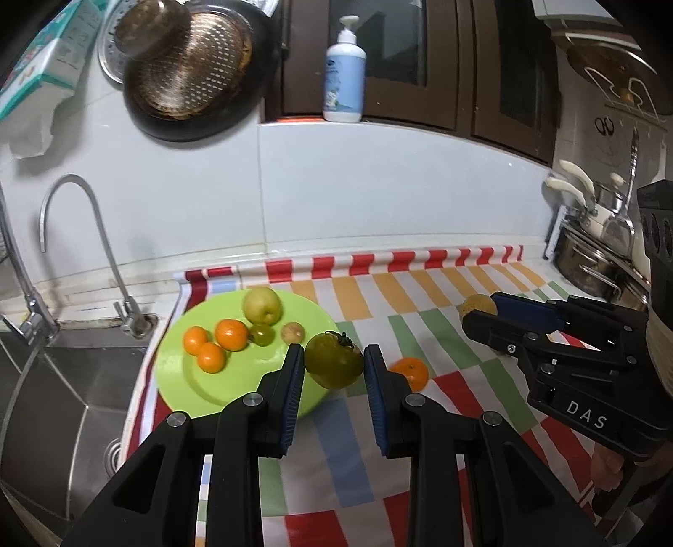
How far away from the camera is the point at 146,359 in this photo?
10.22 inches

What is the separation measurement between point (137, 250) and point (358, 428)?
426 millimetres

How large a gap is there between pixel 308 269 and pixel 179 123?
29.6cm

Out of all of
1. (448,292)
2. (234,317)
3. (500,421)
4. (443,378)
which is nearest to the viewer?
(500,421)

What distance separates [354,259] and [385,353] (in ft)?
0.576

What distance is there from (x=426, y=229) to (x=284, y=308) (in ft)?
0.960

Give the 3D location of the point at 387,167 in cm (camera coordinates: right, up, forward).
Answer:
(8.4, 18.6, 36.8)

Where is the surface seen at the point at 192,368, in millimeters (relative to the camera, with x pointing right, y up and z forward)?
(-160, -93, 251)

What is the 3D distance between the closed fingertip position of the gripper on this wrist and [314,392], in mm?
121

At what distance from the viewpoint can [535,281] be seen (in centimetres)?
43.6

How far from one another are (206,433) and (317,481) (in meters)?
0.159

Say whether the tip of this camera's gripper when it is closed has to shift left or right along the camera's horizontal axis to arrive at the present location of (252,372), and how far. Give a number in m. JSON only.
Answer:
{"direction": "left", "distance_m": 0.088}

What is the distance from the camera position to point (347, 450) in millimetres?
195

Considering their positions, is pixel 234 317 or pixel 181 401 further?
pixel 234 317

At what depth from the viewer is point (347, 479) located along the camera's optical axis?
171 millimetres

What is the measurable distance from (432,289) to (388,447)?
0.379m

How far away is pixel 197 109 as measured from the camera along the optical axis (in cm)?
23.0

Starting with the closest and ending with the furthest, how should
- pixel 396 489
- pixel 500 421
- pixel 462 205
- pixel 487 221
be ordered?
pixel 500 421, pixel 396 489, pixel 462 205, pixel 487 221

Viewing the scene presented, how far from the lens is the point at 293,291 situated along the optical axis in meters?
0.394

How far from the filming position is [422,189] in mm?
402

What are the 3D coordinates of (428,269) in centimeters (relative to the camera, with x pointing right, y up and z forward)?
(18.0, 3.2, 46.4)

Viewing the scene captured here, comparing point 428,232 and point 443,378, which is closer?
point 443,378

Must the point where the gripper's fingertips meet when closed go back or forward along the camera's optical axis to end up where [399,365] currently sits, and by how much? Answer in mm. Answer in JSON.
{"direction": "forward", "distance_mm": 114}

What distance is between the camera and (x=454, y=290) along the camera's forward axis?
0.408 m

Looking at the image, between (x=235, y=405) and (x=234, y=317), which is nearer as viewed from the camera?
(x=235, y=405)

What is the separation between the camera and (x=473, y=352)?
0.955ft

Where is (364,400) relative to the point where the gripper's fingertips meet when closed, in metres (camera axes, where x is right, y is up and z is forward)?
(0.031, -0.080, 0.110)
